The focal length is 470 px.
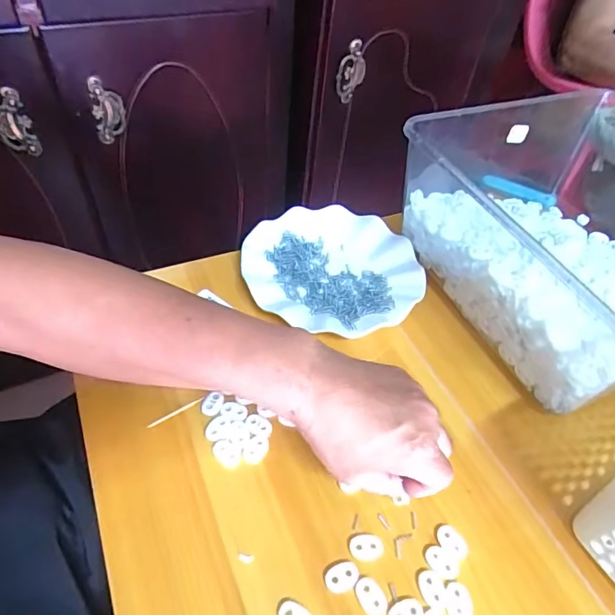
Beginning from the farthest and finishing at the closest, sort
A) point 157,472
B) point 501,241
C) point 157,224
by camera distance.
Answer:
point 157,224 → point 501,241 → point 157,472

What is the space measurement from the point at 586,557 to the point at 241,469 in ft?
0.857

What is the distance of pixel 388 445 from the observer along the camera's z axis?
0.291 m

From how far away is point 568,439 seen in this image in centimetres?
40.5

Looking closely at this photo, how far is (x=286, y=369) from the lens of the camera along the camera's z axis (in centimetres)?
29.4

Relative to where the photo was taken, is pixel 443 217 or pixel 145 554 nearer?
pixel 145 554

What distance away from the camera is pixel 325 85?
28.24 inches

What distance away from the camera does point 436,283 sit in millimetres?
494

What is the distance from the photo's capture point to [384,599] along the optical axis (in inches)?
12.22

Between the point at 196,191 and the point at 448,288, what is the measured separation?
1.806 ft

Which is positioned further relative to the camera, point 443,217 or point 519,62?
point 519,62

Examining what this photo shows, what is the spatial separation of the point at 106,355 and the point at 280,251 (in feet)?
0.798

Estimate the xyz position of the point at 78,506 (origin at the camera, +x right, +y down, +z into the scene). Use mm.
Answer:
(-200, 174, 408)

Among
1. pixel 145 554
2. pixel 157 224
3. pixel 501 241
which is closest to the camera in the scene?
pixel 145 554

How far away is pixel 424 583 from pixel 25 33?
0.679 m

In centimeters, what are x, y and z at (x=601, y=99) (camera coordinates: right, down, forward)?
(33.7, -23.9, 53.8)

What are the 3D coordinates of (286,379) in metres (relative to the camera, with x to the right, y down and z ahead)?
(-0.013, 0.045, 0.292)

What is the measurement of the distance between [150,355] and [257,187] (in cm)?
61.6

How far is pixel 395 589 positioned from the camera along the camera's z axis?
1.034 ft

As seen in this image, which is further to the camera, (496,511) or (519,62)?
(519,62)

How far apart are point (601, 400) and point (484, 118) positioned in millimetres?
308

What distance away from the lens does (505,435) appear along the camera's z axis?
0.401 m

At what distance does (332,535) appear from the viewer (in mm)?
335
